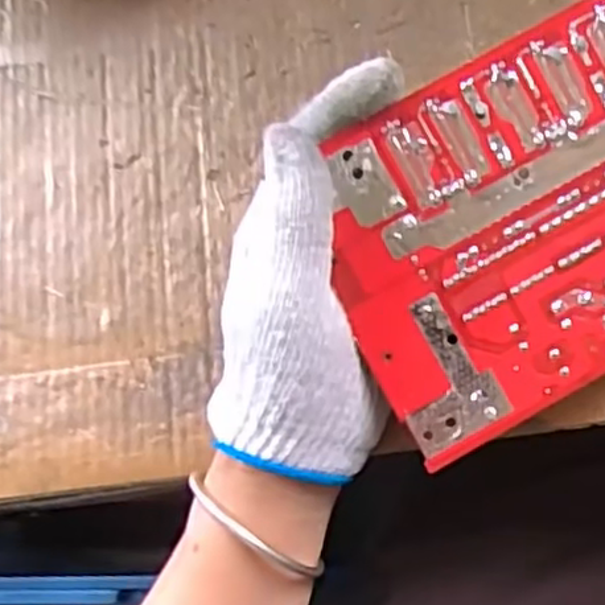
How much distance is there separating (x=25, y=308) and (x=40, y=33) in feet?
0.449

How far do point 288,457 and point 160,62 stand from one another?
0.216m

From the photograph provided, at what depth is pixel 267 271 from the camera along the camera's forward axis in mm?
291

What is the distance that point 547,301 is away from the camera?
299 mm

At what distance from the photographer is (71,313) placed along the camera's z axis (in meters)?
0.404

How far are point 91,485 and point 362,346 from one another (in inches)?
6.01

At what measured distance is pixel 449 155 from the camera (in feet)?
0.995

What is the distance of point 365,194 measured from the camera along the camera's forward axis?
0.308 m

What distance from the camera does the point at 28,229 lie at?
0.420m

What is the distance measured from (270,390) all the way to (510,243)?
0.104 metres

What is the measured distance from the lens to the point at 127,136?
0.416 metres

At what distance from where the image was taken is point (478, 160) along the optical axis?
30.2 cm

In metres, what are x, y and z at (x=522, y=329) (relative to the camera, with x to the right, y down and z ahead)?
(0.084, 0.010, 0.300)

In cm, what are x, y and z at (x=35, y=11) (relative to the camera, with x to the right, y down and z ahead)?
(-12.5, -14.2, 44.4)

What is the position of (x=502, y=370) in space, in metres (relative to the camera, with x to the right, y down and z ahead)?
(0.077, 0.026, 0.301)

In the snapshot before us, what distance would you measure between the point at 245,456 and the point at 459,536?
0.196 meters

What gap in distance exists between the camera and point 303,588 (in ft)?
1.076

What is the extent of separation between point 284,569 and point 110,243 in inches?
6.93
